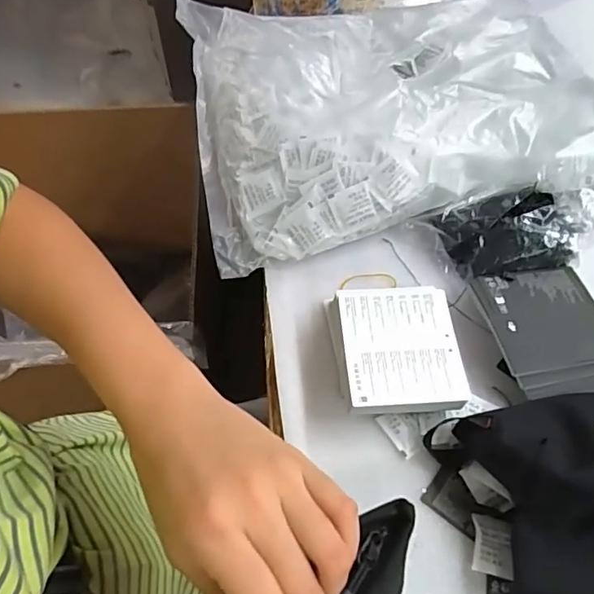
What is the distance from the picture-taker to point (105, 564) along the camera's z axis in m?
0.283

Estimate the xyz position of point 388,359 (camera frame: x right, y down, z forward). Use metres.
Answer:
(0.072, 0.050, 0.401)

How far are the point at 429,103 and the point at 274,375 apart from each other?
0.314m

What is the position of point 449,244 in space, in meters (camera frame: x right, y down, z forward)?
(0.150, -0.051, 0.503)

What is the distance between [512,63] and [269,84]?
28.2 cm

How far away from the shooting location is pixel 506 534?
36.4 cm

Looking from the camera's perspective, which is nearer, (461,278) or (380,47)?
(461,278)

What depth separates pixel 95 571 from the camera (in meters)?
0.279

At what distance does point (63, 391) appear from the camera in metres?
0.601

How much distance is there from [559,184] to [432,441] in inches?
11.87

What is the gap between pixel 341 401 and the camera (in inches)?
16.78

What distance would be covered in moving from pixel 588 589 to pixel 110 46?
2333mm

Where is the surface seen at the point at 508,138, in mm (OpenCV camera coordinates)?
(209, -156, 511)

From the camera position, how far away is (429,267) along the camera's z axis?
19.84 inches

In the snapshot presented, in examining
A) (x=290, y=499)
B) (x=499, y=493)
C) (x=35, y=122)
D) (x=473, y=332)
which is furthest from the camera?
(x=35, y=122)

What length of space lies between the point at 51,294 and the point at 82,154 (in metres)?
0.837

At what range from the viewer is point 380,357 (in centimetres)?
40.2

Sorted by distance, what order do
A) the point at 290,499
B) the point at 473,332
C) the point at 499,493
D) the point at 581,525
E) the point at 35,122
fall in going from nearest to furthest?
the point at 290,499 → the point at 581,525 → the point at 499,493 → the point at 473,332 → the point at 35,122

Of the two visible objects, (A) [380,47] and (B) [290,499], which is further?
(A) [380,47]

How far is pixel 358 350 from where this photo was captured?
40.3 centimetres

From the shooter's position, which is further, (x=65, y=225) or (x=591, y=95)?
(x=591, y=95)

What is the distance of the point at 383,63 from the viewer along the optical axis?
22.73 inches

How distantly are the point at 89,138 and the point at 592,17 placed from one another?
88.4 centimetres
